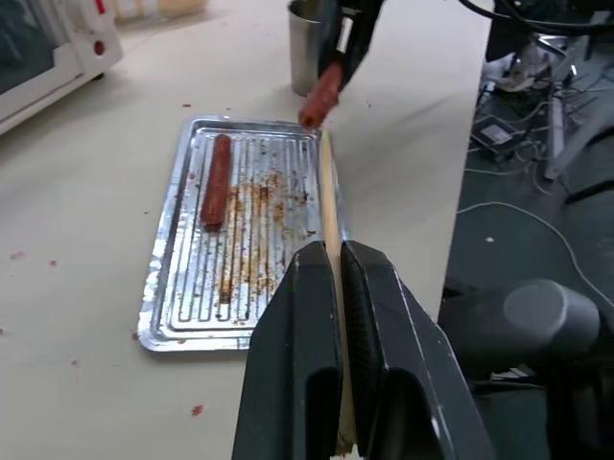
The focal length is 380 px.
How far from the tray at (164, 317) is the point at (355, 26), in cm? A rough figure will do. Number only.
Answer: 24
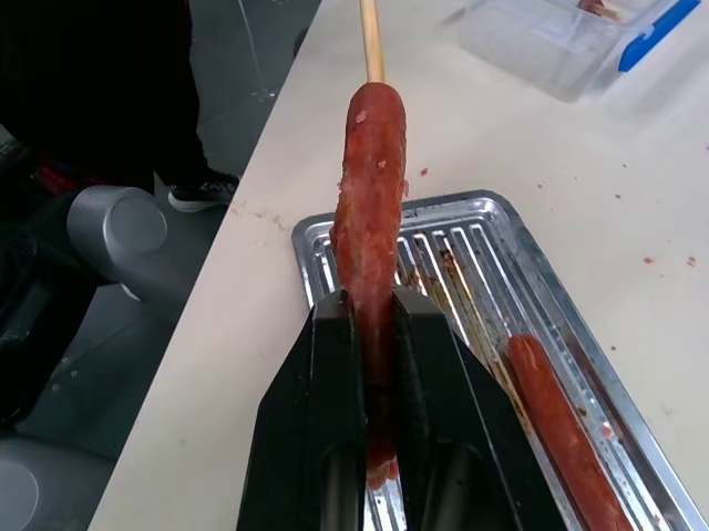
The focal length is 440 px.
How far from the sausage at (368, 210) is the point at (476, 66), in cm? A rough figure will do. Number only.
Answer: 33
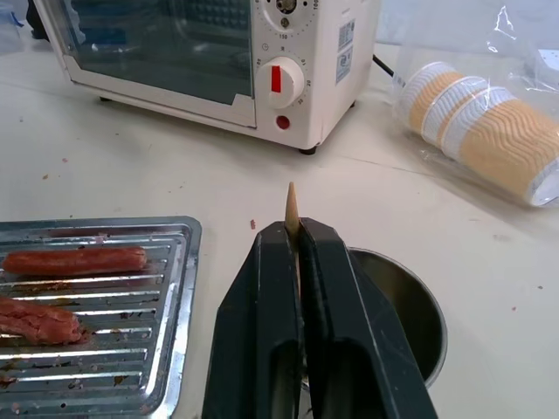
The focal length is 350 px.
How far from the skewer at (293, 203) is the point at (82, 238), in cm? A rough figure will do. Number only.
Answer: 22
